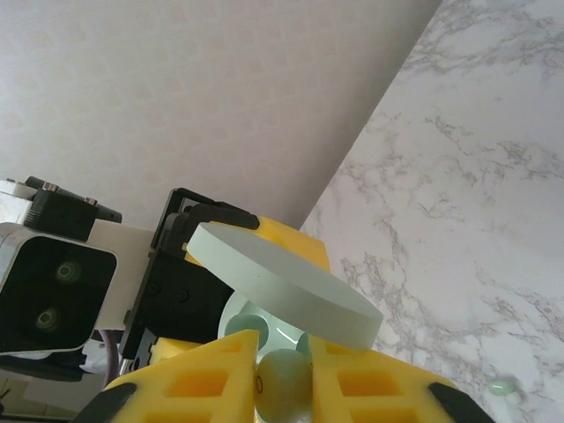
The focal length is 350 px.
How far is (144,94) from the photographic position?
58.1 centimetres

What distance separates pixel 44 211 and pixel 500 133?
1.564ft

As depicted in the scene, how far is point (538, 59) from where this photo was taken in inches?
16.58

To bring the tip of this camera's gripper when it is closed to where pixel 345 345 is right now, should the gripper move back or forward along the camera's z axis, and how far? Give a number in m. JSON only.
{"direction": "back", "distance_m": 0.019}

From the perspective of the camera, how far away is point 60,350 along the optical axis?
5.22 inches

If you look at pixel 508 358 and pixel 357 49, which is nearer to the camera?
pixel 508 358

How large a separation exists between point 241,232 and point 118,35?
566 millimetres

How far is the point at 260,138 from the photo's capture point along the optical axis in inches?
26.91

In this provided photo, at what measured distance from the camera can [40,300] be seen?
0.12m

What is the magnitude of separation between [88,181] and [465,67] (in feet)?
2.11

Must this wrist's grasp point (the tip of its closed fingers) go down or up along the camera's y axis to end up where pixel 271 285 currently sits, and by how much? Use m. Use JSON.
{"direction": "up", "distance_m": 0.020}

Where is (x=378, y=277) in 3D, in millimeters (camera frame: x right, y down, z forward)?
(140, 92, 505)

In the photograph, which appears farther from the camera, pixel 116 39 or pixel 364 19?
pixel 364 19

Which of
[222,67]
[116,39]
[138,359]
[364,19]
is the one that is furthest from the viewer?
[364,19]

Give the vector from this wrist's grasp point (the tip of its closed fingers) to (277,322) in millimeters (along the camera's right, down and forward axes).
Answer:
(-2, -1, 19)

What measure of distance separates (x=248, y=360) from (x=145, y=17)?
609 mm

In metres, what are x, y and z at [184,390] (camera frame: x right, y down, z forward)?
(-0.020, 0.036, 0.071)

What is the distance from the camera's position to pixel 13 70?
1.679ft

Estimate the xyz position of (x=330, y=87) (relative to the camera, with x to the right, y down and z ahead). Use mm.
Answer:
(97, -252, 689)

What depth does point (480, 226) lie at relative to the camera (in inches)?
15.89

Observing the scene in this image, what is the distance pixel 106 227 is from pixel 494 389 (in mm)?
369

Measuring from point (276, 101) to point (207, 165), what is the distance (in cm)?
17.9

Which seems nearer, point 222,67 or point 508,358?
point 508,358

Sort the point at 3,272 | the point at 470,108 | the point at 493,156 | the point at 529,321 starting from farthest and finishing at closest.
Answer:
1. the point at 470,108
2. the point at 493,156
3. the point at 529,321
4. the point at 3,272

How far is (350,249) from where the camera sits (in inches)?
22.65

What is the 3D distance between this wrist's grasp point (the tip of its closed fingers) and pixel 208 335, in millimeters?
93

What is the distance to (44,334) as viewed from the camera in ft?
0.41
